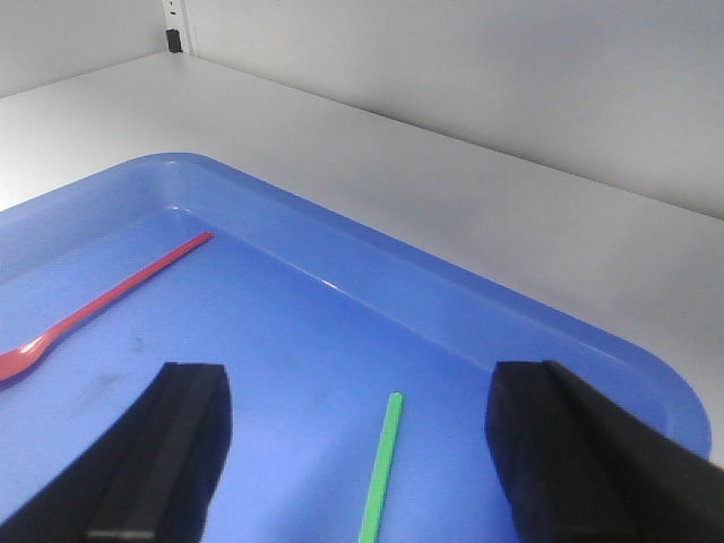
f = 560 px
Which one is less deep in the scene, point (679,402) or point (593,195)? point (679,402)
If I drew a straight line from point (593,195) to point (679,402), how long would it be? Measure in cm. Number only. 20
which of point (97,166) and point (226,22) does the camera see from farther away point (226,22)
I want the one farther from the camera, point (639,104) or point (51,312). point (639,104)
